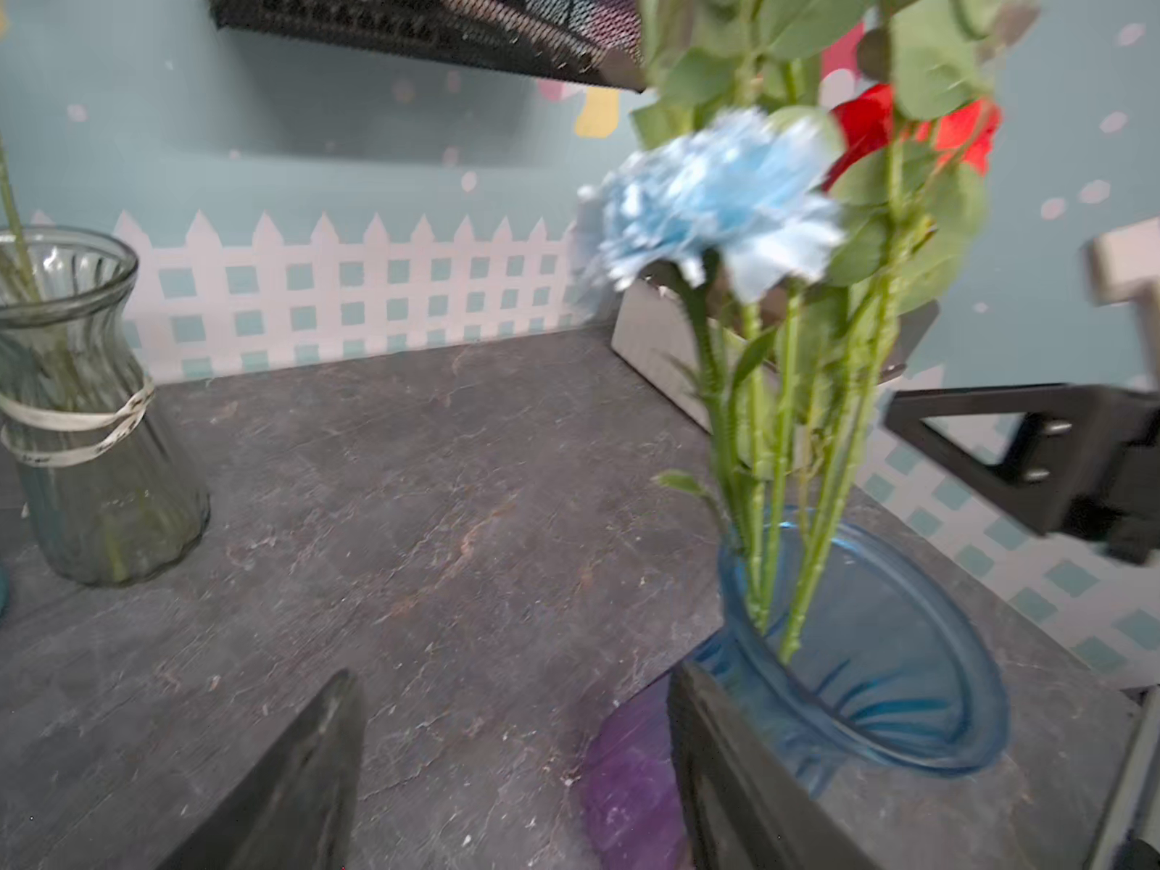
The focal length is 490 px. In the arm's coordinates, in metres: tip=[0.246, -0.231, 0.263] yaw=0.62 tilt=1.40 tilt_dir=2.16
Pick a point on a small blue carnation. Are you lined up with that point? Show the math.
Small blue carnation: pixel (714, 196)
Going straight down, the gripper lands: below the image
Offset right in the image ~ 0.035 m
Offset up in the image ~ 0.076 m
Image right, in the arm's axes = (cos(yaw), sin(yaw)) = (cos(0.62), sin(0.62)) = (0.814, 0.581)
Image up, in the arm's axes = (-sin(yaw), cos(yaw)) = (-0.581, 0.814)
Move = offset right * image right + offset up * image up = 0.035 * (0.814, 0.581) + 0.076 * (-0.581, 0.814) = (-0.016, 0.082) m
Target = tip + move = (0.246, -0.231) + (-0.016, 0.082) = (0.230, -0.149) m
Distance to move = sqrt((-0.016)**2 + 0.082**2) = 0.084 m
Lined up (within 0.02 m)? 0.084 >= 0.02, so no
